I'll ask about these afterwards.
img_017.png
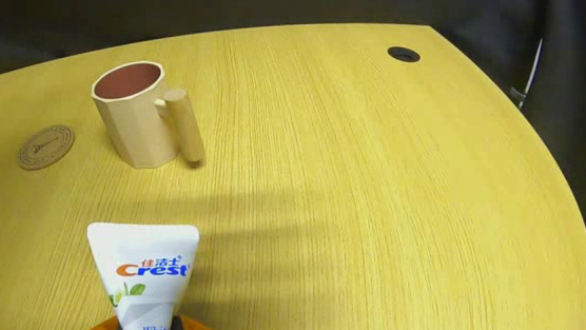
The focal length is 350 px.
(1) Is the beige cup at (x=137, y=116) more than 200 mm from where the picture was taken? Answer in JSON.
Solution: {"estimate": true}
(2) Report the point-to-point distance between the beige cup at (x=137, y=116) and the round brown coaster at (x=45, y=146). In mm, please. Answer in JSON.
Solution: {"estimate_mm": 190}
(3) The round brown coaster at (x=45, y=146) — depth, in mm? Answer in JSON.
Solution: {"estimate_mm": 353}
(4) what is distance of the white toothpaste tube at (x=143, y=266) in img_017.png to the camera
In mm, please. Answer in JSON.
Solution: {"estimate_mm": 130}
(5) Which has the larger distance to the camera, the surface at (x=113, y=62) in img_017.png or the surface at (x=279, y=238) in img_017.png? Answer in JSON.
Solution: {"estimate": "surface at (x=113, y=62) in img_017.png"}
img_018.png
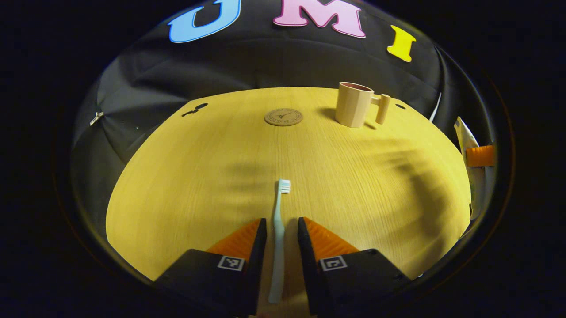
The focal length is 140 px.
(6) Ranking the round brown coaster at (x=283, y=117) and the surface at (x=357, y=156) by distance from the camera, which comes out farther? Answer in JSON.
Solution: {"estimate": "round brown coaster at (x=283, y=117)"}
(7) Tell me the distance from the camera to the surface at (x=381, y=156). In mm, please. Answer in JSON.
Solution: {"estimate_mm": 211}
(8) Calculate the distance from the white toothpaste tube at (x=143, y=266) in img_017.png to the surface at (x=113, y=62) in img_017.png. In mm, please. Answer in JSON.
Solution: {"estimate_mm": 535}
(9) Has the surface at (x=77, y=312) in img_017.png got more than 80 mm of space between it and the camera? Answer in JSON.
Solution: {"estimate": true}
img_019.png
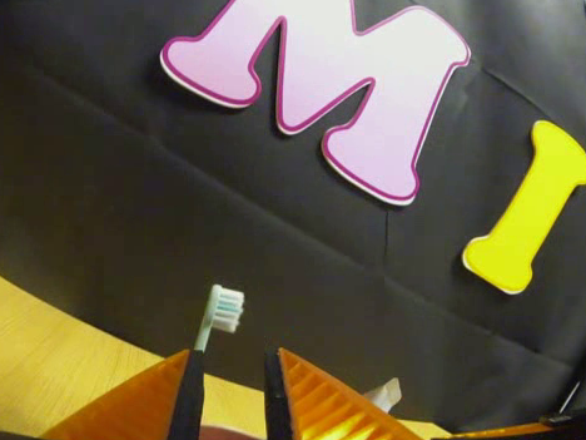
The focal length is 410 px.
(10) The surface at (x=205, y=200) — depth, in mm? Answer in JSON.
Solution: {"estimate_mm": 430}
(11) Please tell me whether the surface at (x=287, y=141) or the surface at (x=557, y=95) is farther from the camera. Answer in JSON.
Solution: {"estimate": "surface at (x=557, y=95)"}
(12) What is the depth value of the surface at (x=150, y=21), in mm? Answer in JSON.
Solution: {"estimate_mm": 369}
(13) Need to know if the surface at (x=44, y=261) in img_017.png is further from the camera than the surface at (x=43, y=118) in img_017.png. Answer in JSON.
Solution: {"estimate": false}
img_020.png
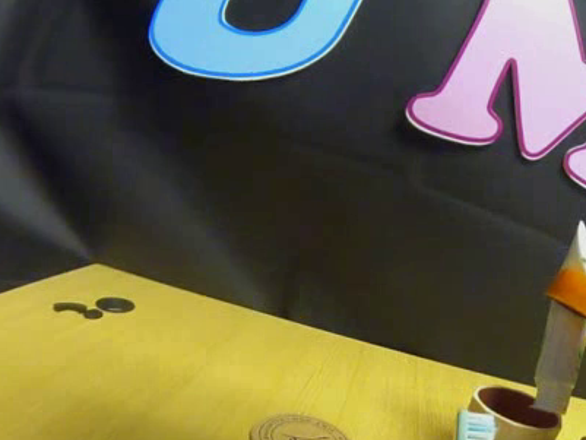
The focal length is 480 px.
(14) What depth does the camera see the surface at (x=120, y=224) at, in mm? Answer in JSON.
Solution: {"estimate_mm": 700}
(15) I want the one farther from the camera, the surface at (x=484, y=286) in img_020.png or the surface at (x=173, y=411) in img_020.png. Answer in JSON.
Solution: {"estimate": "surface at (x=484, y=286) in img_020.png"}
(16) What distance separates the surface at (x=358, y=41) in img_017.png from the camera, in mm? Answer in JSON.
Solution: {"estimate_mm": 555}
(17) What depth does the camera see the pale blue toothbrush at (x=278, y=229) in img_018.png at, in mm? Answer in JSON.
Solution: {"estimate_mm": 132}
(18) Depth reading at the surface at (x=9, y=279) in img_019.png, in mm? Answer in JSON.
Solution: {"estimate_mm": 394}
